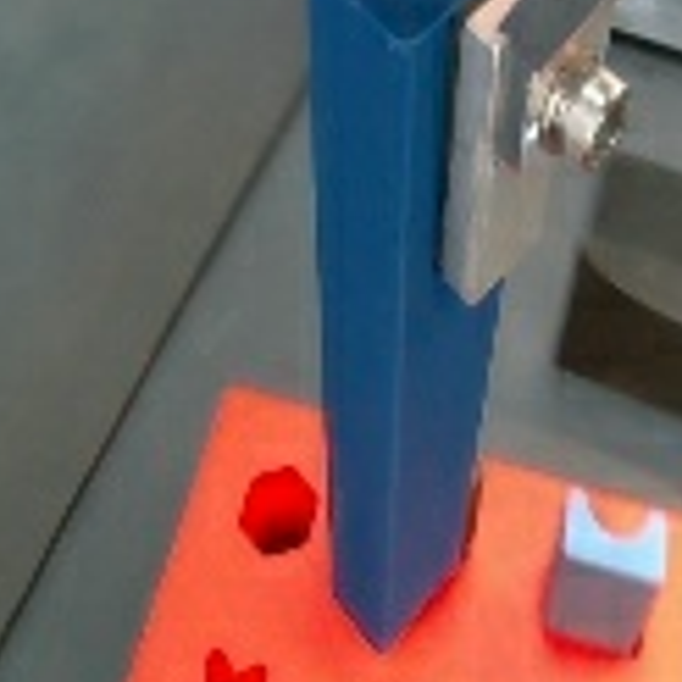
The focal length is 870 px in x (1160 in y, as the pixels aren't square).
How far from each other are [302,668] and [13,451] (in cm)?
17.5

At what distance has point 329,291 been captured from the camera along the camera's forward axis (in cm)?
16.6

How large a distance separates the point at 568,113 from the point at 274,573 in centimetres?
28.8

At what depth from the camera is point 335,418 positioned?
0.623ft

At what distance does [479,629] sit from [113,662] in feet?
0.58

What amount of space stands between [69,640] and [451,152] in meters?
0.35

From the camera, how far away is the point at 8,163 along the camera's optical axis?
1.479 ft

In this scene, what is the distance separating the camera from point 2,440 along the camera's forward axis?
0.43 metres

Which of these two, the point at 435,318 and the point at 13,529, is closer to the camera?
the point at 435,318

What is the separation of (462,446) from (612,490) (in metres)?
0.28

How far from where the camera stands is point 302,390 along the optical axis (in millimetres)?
487

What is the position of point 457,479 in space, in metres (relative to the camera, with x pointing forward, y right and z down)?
(0.208, 0.028, 0.025)

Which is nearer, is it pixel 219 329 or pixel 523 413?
pixel 523 413

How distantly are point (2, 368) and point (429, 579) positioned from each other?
28.4 cm

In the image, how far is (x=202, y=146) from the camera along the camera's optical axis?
21.17 inches

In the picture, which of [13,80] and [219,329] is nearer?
[13,80]

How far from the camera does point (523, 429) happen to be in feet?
1.54

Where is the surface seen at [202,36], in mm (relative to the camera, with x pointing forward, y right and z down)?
(546, -86, -142)

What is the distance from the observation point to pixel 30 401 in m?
0.44

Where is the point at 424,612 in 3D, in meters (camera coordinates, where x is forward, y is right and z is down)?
(0.369, 0.036, 0.087)

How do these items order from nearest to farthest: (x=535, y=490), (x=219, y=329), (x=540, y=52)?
(x=540, y=52), (x=535, y=490), (x=219, y=329)

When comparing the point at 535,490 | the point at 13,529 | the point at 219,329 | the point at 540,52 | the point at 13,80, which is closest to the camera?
the point at 540,52

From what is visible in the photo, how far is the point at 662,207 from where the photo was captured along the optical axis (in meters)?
0.51
